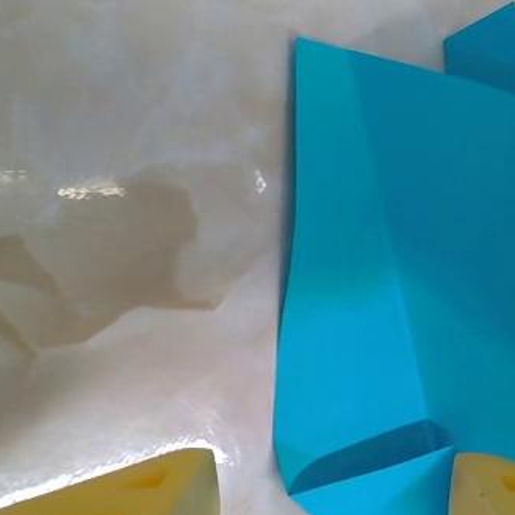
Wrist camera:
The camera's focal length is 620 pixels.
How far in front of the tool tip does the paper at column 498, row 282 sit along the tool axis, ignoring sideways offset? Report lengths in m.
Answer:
0.049 meters
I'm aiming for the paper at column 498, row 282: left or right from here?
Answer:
right
